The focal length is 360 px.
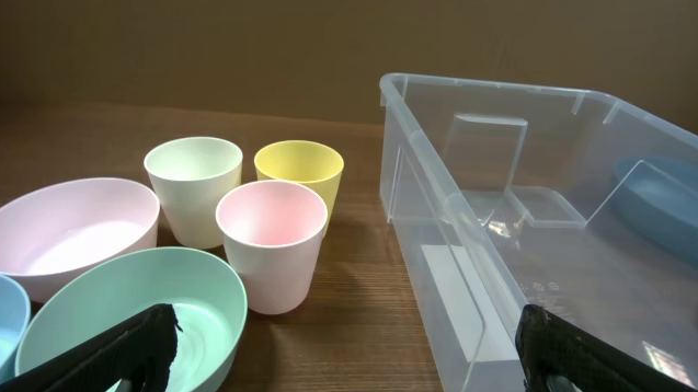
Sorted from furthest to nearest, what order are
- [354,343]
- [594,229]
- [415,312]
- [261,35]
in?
[261,35]
[594,229]
[415,312]
[354,343]

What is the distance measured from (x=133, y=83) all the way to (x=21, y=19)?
0.504 feet

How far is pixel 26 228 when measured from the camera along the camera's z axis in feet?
0.946

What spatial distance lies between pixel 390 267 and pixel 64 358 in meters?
0.282

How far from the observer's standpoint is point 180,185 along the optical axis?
0.885 feet

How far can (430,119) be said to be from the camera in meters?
0.401

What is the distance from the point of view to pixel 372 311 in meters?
0.285

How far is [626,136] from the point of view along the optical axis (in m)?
0.374

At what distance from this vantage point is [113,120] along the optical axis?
1.700 feet

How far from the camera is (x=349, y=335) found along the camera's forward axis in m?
0.265

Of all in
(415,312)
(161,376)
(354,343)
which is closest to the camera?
(161,376)

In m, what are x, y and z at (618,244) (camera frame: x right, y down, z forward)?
(0.291, 0.053, 0.379)

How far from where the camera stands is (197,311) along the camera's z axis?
0.865 ft

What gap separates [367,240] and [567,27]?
465 millimetres

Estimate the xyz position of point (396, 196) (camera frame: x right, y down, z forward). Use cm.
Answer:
(4.7, 0.1, 35.5)

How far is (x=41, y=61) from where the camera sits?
1.742 feet

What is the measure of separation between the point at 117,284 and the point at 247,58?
0.401 metres

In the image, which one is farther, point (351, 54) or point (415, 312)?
point (351, 54)

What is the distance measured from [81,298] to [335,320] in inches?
6.76

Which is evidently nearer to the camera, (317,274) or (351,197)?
(317,274)

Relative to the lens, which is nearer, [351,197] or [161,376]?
[161,376]

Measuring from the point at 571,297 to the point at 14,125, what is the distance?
0.697 metres

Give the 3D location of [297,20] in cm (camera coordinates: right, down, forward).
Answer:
(-7.5, -25.5, 51.3)
